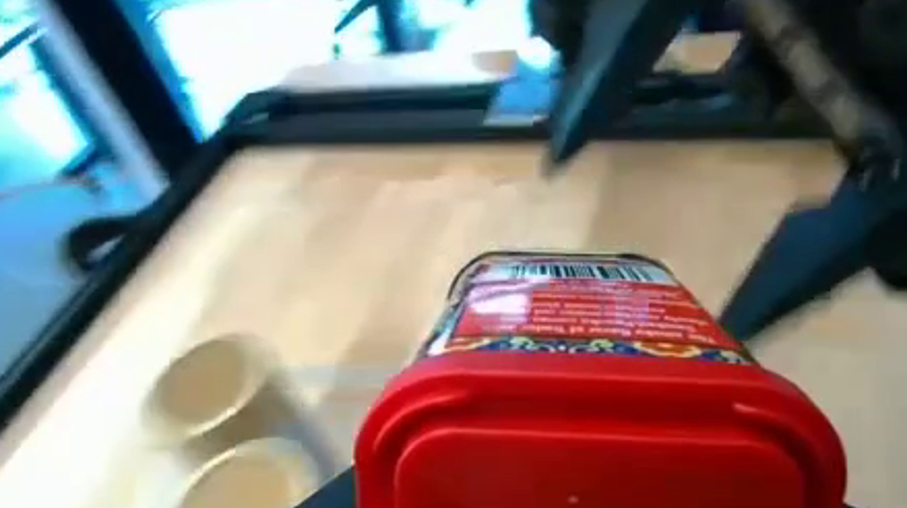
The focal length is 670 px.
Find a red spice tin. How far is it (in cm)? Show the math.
Position in the image: (602, 469)
Endpoints: (358, 486), (843, 486)
Apparent size = 843 - 358 = 485 px
Actual size ≈ 4.7 cm
Distance from the camera = focal length × actual size / apparent size = 670 × 4.7 / 485 = 6.5 cm
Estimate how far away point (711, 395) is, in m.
0.062
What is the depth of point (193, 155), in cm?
67.3
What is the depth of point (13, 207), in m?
2.708
